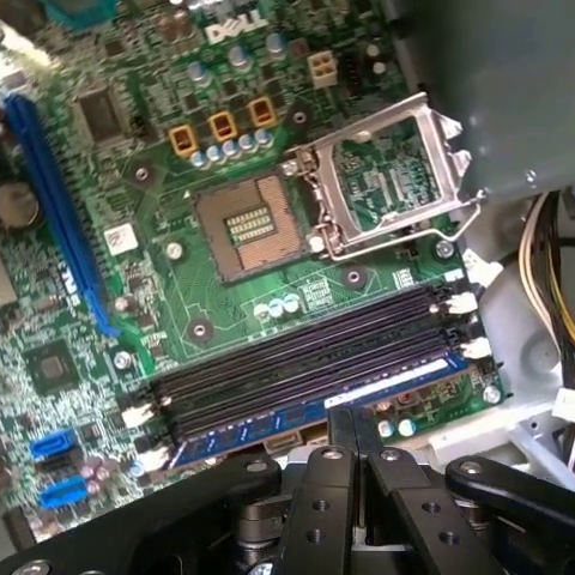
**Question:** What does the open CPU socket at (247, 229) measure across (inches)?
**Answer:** 1.5

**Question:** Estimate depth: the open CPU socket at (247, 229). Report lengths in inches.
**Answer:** 8.4

